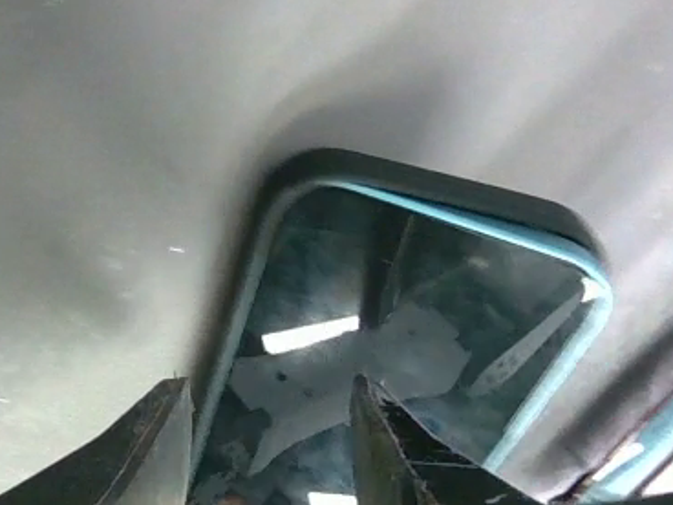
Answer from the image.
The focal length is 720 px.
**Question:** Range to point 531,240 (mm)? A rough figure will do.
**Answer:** 143

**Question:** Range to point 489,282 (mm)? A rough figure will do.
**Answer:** 147

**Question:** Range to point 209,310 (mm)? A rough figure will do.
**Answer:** 165

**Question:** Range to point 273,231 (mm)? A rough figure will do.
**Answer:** 142

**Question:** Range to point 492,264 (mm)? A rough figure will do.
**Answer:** 145

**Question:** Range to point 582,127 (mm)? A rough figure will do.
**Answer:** 226

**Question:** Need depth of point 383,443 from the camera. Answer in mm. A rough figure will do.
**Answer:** 105

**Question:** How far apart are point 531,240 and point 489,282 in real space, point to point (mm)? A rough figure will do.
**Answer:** 12

